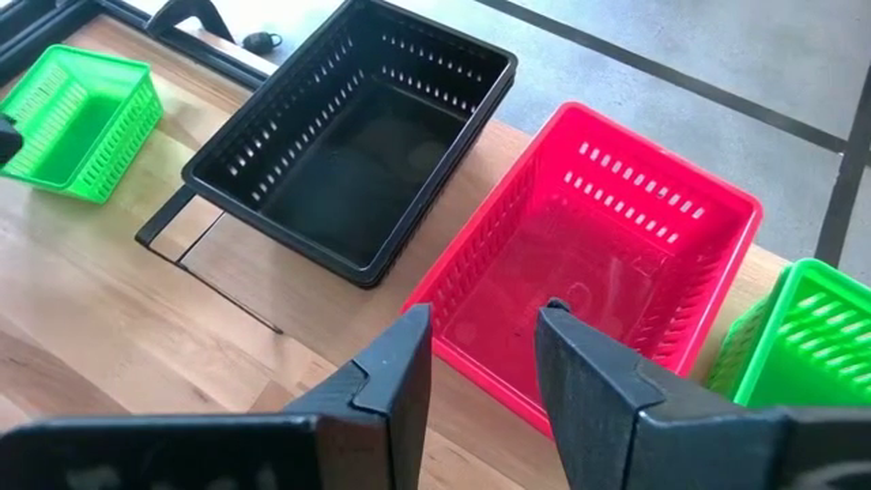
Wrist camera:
[request] How far do the arm's fingertips sit from the red basket seen at (598, 278)? Use inches. Tell me briefly.
[reply] My estimate: 7.4in.
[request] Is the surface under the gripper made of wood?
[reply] Yes, it has a visible wood grain.
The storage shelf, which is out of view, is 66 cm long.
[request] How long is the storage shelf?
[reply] 66 cm
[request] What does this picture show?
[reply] It shows several empty plastic baskets on a wooden surface, with dark gripper jaws in the foreground.
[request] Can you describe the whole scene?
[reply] Plastic baskets in green, black and red are set out on a light wooden surface, and they look empty. The dark jaws of a gripper reach in from the bottom of the view. Beyond the wood is a grey floor crossed by dark lines.
